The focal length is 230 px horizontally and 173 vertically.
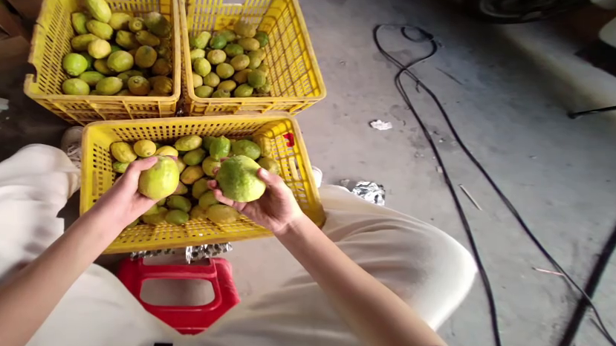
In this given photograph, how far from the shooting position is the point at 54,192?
27.0 cm

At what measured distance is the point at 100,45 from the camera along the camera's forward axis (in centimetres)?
42.0

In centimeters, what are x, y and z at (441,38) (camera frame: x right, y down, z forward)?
(55.9, -81.7, 133.0)

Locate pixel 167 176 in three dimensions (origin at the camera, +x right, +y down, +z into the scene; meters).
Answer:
(-0.155, 0.011, 0.244)

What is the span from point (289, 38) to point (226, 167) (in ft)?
2.190

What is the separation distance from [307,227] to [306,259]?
0.048m

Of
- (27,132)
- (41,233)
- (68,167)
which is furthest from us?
(27,132)

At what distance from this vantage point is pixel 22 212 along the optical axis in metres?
0.180

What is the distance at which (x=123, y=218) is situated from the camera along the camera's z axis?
0.743 ft

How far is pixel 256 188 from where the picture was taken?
0.941 feet

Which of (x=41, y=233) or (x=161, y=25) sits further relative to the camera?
(x=161, y=25)

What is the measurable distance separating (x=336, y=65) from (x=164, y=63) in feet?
2.328

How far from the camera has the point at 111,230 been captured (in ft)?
0.709

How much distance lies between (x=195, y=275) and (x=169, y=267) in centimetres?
8.1

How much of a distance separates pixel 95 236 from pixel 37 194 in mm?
162

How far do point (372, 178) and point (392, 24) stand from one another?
95.8 cm

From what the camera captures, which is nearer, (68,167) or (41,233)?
(41,233)

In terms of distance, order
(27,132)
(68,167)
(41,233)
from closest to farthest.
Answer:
(41,233)
(68,167)
(27,132)

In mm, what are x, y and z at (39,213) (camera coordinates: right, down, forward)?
(-338, 86, 207)

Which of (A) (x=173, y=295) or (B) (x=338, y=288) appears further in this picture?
(A) (x=173, y=295)

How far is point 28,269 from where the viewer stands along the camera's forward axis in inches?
6.51

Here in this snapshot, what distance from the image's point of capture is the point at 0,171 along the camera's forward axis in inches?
7.62

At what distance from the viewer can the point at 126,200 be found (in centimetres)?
22.3
